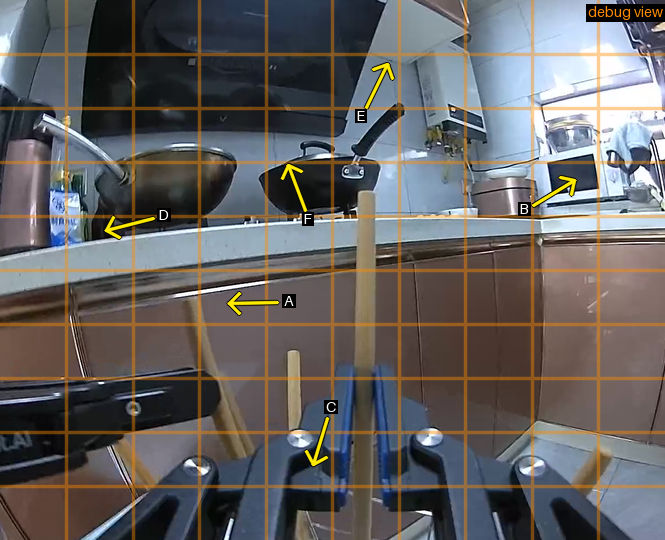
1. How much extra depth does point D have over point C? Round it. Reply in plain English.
Relative to the camera, point D is deeper than point C by 68 cm.
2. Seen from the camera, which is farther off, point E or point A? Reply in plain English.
Ranking point E and point A by depth, the farther comes out as point E.
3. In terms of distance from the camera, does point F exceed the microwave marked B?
nope
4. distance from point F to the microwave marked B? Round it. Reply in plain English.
Point F and the microwave marked B are 126 cm apart.
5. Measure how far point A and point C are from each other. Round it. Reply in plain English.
The distance of point A from point C is about 39 cm.
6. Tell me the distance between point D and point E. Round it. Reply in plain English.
The Euclidean distance from point D to point E measures 134 cm.
